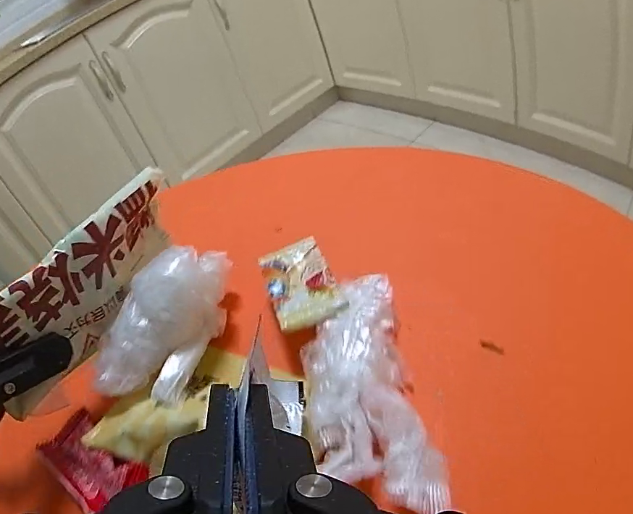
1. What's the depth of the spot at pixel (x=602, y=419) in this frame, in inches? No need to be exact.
6 inches.
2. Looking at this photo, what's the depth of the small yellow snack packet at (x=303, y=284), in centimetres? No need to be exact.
21 centimetres.
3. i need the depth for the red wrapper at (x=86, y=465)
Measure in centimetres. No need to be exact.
17 centimetres.
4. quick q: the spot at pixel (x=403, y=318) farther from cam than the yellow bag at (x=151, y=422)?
Yes.
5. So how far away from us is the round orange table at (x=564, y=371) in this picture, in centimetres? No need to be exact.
17 centimetres.
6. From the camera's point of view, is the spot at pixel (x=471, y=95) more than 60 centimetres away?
Yes.
